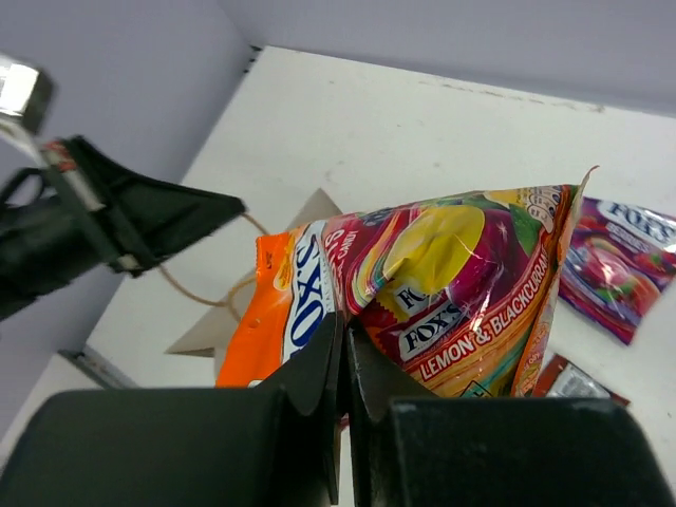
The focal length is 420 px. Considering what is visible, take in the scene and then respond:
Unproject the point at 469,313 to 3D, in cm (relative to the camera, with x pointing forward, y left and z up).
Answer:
(12.9, -3.8, -1.6)

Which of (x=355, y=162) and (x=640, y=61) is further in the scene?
(x=355, y=162)

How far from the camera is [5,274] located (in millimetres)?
255

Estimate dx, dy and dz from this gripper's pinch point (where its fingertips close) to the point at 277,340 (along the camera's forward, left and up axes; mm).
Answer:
(17, 26, -14)

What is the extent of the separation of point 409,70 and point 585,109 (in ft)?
0.988

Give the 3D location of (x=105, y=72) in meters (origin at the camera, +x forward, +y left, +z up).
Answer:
(0.683, 0.402, 0.312)

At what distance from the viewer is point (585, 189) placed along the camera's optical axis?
0.566 meters

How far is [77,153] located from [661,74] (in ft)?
2.169

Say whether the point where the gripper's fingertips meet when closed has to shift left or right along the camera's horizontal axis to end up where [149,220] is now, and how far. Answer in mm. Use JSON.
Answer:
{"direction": "left", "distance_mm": 138}

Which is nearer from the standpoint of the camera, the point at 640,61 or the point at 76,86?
the point at 640,61

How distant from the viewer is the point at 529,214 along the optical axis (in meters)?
0.146

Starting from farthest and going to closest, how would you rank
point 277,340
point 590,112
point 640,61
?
point 590,112 > point 640,61 > point 277,340

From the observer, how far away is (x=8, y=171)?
0.615m

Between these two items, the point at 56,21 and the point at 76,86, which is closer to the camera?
the point at 56,21

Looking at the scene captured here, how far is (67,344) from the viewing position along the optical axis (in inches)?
31.00

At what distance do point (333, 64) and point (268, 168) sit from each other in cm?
24.0

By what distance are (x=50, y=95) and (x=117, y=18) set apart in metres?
0.505

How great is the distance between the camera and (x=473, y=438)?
1.25 inches

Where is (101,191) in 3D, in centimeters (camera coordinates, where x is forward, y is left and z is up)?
(26.7, 15.9, 4.4)

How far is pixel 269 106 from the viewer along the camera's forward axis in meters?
0.816

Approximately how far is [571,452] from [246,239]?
72.2cm

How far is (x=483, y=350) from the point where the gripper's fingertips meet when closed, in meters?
0.050

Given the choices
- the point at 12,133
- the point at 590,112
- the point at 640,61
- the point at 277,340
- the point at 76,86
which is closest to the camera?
the point at 277,340

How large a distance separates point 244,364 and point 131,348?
2.189ft

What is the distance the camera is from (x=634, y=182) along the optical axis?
548 mm

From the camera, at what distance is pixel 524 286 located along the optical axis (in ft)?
0.444

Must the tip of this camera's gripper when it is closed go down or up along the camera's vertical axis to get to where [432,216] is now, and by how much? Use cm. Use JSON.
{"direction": "up", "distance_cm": 3.3}
